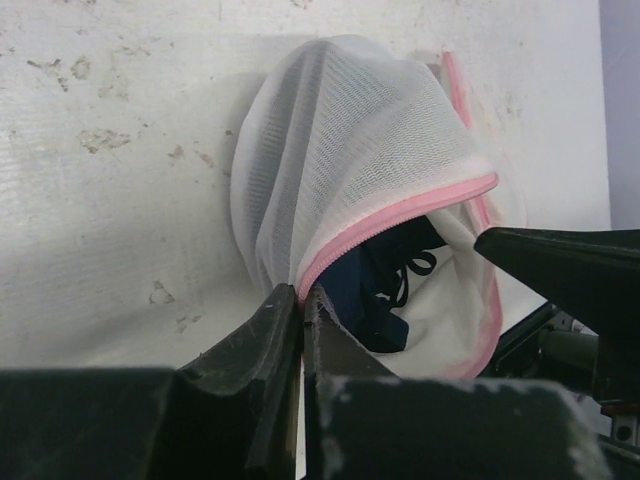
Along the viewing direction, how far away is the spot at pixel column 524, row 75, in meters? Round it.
0.45 m
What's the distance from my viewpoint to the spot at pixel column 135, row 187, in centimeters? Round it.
21 cm
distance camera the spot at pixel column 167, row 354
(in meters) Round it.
0.22 m
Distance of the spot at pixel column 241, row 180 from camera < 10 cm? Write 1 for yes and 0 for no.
0
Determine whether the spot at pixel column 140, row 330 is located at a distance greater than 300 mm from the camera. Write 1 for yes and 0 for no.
0
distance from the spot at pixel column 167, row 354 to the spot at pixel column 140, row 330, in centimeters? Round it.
2 cm
